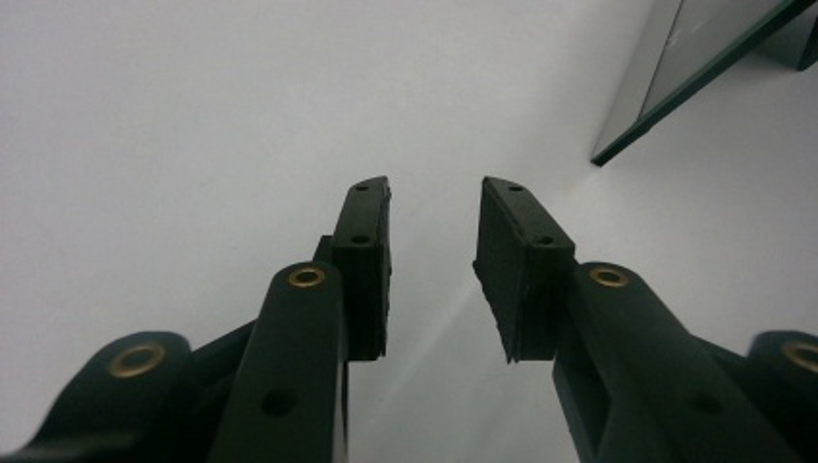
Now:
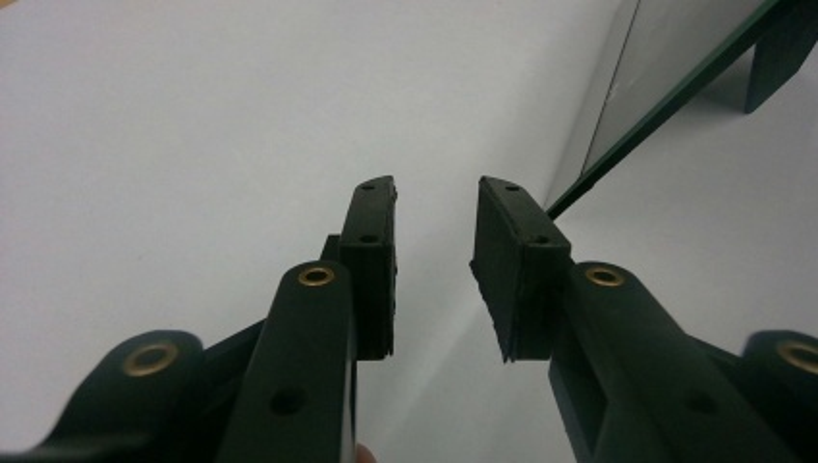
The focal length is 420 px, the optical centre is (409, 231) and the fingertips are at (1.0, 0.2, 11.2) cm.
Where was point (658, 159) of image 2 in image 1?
[708, 113]
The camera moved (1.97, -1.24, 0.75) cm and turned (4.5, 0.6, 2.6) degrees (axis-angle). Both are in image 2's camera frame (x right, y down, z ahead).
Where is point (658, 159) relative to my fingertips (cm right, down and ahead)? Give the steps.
Same point in image 1: (708, 113)
Lens distortion: small
With the camera's turn undone = (708, 113) rotated by (-4.5, -0.6, -2.6) degrees = (691, 136)
Shift in x = 691 - 658 = 33 px
Pixels from centre = 691 - 409 = 282 px
Depth = (focal length * move right - pixels from centre * move ahead) / shift = (420 * 1.97 - 282 * 0.75) / 33 = (827.4 - 211.5) / 33 = 615.9 / 33 = 18.7 cm
Right of the camera ≈ 11.3 cm
Down from the camera ≈ -3.2 cm
Offset = (right, down, depth) - fingertips = (11.3, -3.2, 18.7) - (1.0, 0.2, 11.2) = (10.3, -3.4, 7.5) cm
If I closed now, would that point be between the fingertips? no
